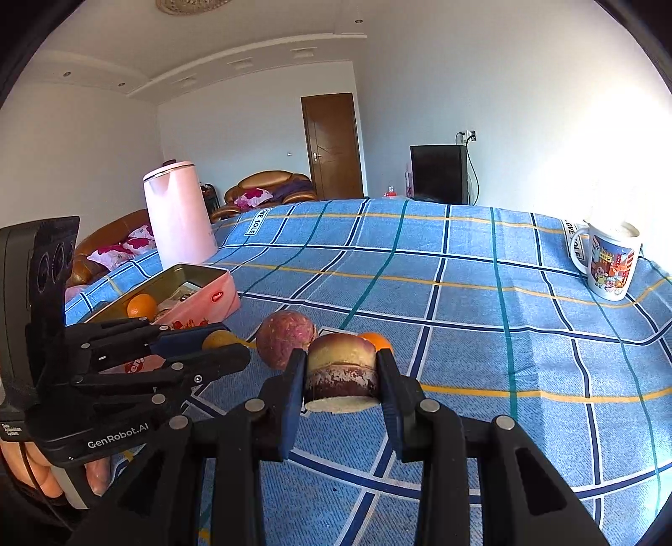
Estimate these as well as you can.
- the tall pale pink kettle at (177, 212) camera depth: 16.4 in
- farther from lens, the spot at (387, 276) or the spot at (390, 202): the spot at (390, 202)
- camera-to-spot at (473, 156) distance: 54.3 in
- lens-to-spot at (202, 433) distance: 2.6 in
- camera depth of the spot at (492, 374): 6.5 in
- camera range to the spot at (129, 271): 17.4 in
